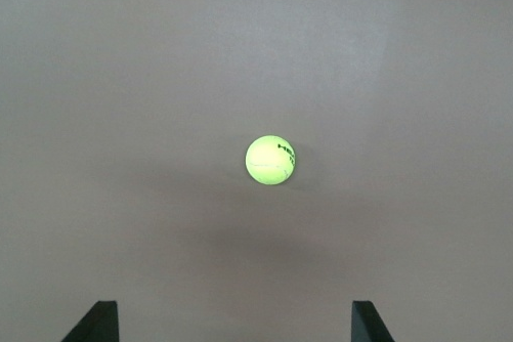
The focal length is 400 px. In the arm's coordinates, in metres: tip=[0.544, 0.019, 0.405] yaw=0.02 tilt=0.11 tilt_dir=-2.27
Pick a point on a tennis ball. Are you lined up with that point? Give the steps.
Tennis ball: at (270, 153)
Where the gripper would land: (272, 159)
Error right in the picture ≈ -0.002 m
Error up in the picture ≈ 0.008 m
Picture right, in the arm's axes = (cos(yaw), sin(yaw)) = (cos(0.02), sin(0.02)) = (1.000, 0.020)
Picture up, in the arm's axes = (-sin(yaw), cos(yaw)) = (-0.020, 1.000)
Move = error right × picture right + error up × picture up = -0.002 × (1.000, 0.020) + 0.008 × (-0.020, 1.000) = (-0.002, 0.008) m
Goal = tip + move = (0.544, 0.019) + (-0.002, 0.008) = (0.542, 0.027) m
Length of the move = √((-0.002)² + 0.008²) = 0.008 m
Lined up (within 0.02 m)? 0.008 < 0.02, so yes
